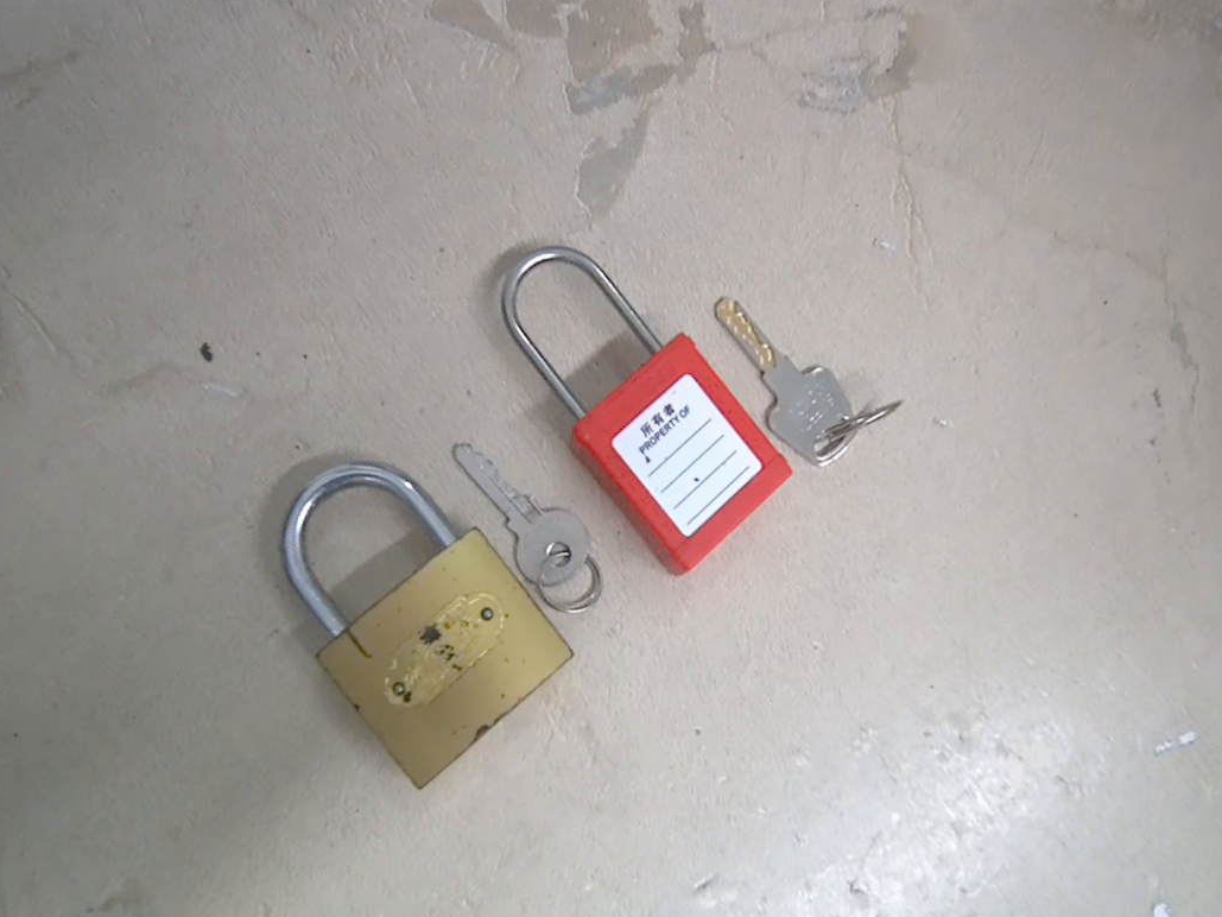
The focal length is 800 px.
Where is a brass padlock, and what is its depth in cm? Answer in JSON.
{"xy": [453, 646], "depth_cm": 19.1}
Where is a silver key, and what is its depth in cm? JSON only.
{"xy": [548, 533], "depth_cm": 21.4}
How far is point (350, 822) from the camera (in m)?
0.200
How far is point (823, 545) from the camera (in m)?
0.230
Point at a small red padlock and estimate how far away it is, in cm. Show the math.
Location: (682, 454)
Endpoints: (524, 258), (737, 525)
Size in pixels = sqrt((737 - 524)^2 + (525 - 258)^2) = 342 px
Real size ≈ 9.2 cm
Depth = focal length * real size / size in pixels = 800 * 9.2 / 342 = 21.5 cm
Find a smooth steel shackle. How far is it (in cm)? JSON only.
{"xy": [365, 474], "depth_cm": 20.2}
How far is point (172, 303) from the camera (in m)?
0.203
